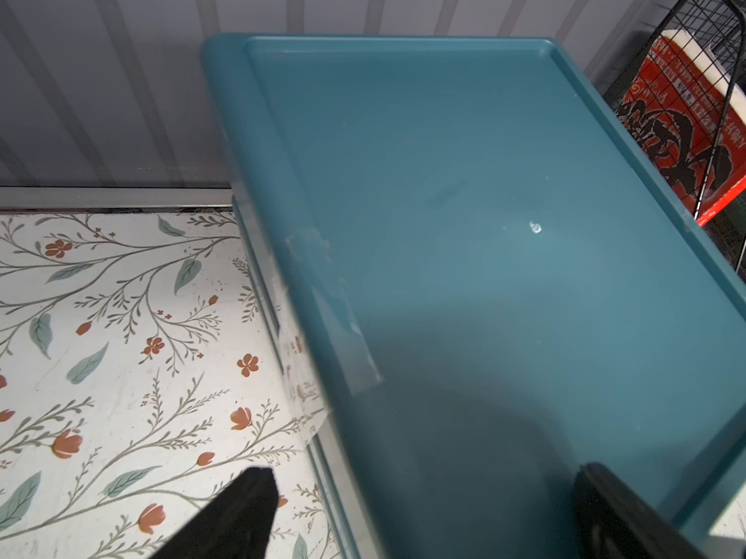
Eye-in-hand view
Along the approach axis only, how far from the fingertips to the red book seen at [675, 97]?
(A) 278 millimeters
(B) 122 millimeters
(C) 184 millimeters
A
which direction should the robot hand go, and how much, to face the red book straight on
(A) left by 225 millimeters, down by 90 millimeters
(B) right by 225 millimeters, up by 90 millimeters
(C) right by 225 millimeters, down by 90 millimeters
(D) left by 225 millimeters, up by 90 millimeters
B
